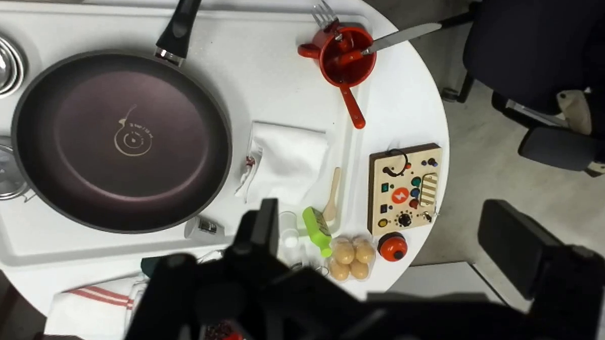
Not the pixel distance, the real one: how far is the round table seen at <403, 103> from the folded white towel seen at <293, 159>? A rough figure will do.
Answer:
Approx. 9 inches.
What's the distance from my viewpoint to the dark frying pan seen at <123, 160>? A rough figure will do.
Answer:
Approx. 25 inches.
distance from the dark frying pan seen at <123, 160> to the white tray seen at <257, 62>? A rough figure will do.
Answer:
Approx. 11 inches.
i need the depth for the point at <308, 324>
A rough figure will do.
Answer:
Approx. 3 inches.
